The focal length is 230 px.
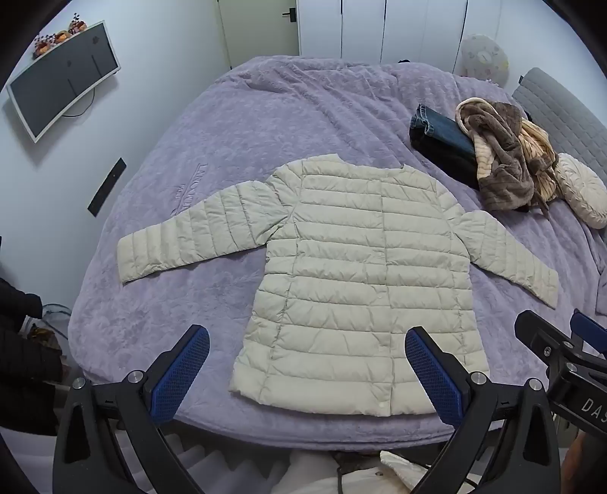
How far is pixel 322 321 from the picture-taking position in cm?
36.3

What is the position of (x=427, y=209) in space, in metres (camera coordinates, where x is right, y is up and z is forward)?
(0.281, 0.113, 0.473)

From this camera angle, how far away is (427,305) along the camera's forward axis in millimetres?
367

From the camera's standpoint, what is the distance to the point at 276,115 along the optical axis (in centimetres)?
71.2

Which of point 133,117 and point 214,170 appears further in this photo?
point 133,117

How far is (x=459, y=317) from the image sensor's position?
1.155 ft

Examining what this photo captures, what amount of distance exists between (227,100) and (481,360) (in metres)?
1.20

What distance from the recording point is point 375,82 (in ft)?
2.56

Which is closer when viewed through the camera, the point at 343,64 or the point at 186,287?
the point at 186,287

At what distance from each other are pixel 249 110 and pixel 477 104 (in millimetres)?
816

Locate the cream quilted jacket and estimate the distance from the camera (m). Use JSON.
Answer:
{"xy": [356, 274], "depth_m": 0.403}

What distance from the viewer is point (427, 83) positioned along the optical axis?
0.70 m

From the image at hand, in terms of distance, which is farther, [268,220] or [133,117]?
[133,117]

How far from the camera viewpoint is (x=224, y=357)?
361 mm

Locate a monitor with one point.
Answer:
(64, 79)

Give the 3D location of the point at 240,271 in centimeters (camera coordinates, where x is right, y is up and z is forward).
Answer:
(-12.4, -2.3, 43.6)

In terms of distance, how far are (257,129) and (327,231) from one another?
48.1 centimetres

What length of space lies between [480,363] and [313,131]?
742 millimetres

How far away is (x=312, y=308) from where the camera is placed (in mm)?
373

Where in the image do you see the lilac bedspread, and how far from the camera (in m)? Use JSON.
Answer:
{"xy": [227, 125], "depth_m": 0.697}
